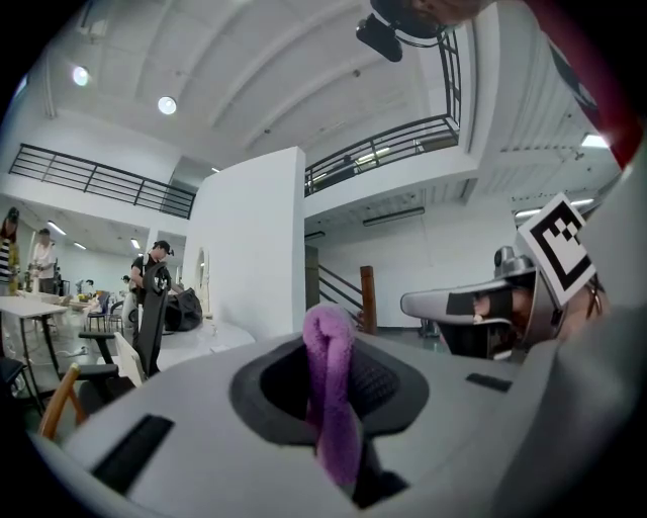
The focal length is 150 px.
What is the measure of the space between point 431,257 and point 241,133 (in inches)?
242.86

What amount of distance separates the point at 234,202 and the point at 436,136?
10.144 ft

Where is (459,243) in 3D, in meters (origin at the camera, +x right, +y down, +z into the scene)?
(2.525, -0.291, 2.298)

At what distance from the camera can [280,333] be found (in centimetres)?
75.2

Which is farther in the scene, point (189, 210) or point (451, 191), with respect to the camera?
point (189, 210)

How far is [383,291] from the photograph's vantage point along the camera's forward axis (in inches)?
117.89

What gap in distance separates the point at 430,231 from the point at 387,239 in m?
0.872

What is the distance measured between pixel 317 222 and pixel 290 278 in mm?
2695

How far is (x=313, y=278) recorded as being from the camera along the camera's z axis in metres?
0.897

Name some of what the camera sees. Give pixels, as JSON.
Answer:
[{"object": "cloth", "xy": [332, 390]}]

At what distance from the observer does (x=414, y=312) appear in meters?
0.144

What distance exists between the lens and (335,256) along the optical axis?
369.3 cm

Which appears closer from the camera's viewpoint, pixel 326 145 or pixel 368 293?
pixel 368 293

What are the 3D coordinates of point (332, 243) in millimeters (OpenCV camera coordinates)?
(196, -388, 3774)

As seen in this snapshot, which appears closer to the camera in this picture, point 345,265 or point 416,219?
point 416,219

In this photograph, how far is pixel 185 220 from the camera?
2.918 metres

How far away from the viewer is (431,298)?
13.3 centimetres

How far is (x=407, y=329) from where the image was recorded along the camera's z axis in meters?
2.614
